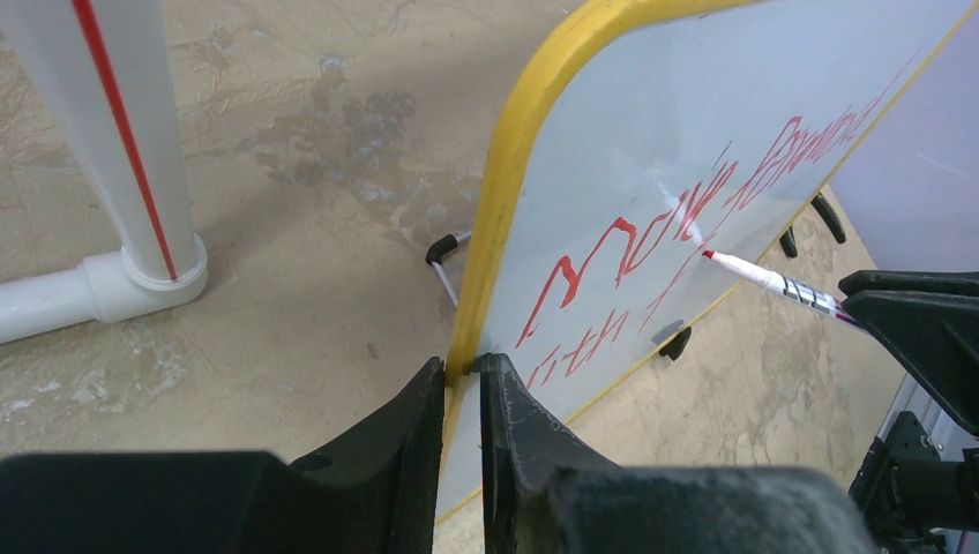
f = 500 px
Robot self-check: advance 9.3 cm in gripper direction; still short of the marker?
[1] No [2] Yes
[1] No
What's the lateral misalignment of the marker relative to the jaws?
[1] left by 17.5 cm [2] right by 17.5 cm
[2] right by 17.5 cm
am I lined up on the board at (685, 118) to within 5 cm
[1] Yes [2] No
[2] No
Depth estimate for the board, please.
[1] 53.6 cm [2] 5.8 cm [3] 25.6 cm [4] 12.2 cm
[4] 12.2 cm
